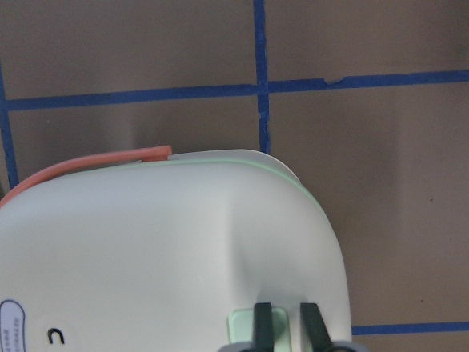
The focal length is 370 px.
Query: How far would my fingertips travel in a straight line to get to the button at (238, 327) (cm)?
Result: About 2.2 centimetres.
